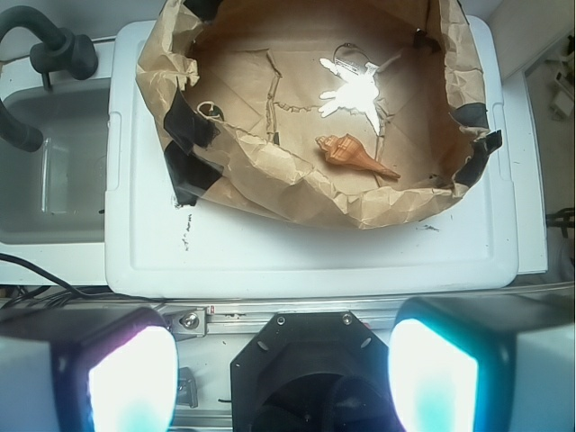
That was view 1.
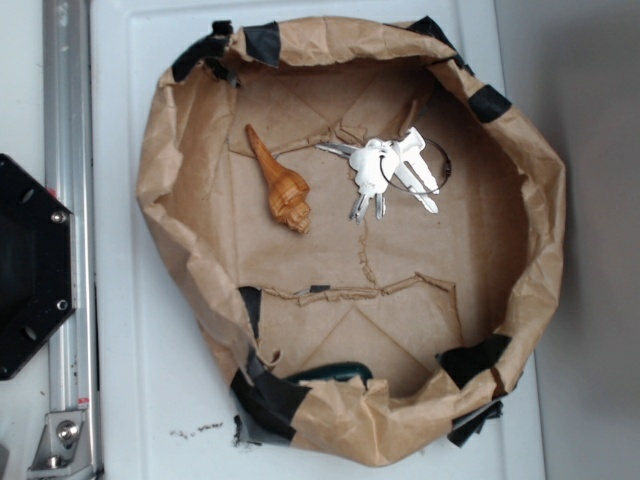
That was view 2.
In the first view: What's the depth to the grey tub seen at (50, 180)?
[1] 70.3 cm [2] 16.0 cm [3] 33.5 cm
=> [3]
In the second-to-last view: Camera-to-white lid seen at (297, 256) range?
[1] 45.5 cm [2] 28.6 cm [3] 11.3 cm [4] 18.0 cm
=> [2]
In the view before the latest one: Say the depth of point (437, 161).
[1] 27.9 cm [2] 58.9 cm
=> [1]
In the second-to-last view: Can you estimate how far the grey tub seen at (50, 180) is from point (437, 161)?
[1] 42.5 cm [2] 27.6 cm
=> [1]
